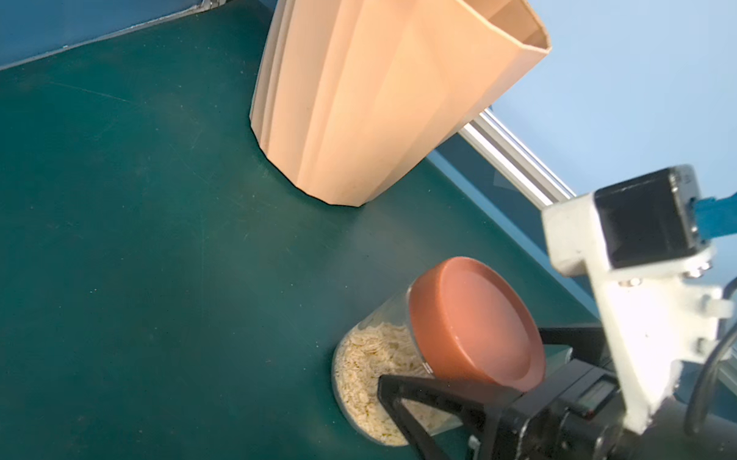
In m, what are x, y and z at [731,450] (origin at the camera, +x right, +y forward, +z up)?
(0.124, 0.163, -0.073)

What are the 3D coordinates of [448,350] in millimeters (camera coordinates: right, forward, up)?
(36, 203, -55)

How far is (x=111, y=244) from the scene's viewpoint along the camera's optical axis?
9.07 inches

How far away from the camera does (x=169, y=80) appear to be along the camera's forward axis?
0.340 metres

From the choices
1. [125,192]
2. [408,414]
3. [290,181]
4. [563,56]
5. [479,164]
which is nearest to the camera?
[408,414]

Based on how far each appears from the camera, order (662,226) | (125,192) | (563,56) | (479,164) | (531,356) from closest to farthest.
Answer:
(662,226) → (531,356) → (125,192) → (563,56) → (479,164)

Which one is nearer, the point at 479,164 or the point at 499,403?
the point at 499,403

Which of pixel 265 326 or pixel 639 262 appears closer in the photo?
pixel 639 262

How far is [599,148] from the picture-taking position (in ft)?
1.656

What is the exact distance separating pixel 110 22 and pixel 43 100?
133 mm

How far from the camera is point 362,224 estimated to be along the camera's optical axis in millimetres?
392

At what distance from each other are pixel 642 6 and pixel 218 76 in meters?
0.383

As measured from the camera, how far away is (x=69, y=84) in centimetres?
27.5

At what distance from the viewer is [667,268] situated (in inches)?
6.63

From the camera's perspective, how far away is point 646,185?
167 mm

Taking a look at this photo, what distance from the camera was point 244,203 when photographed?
31.6 cm

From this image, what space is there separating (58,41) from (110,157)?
130mm

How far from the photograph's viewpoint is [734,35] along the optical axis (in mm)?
432

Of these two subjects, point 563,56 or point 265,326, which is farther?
point 563,56

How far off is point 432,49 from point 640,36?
28.3cm

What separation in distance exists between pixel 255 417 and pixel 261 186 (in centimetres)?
17.8

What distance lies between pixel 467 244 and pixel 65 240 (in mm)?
397

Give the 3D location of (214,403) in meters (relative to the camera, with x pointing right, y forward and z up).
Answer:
(-0.090, 0.218, -0.094)
